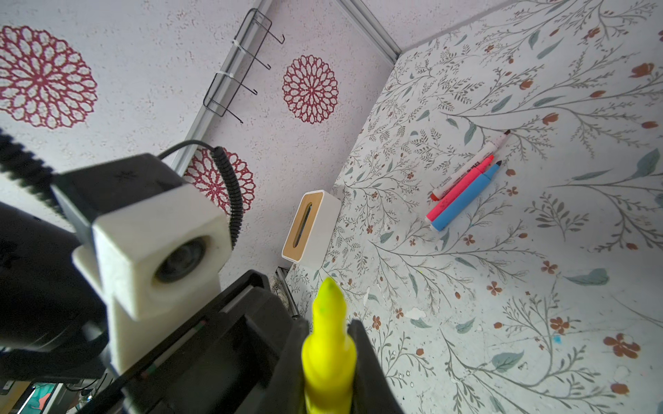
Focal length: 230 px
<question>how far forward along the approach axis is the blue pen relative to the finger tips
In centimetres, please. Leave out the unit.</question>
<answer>23</answer>
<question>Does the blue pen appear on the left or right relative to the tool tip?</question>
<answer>right</answer>
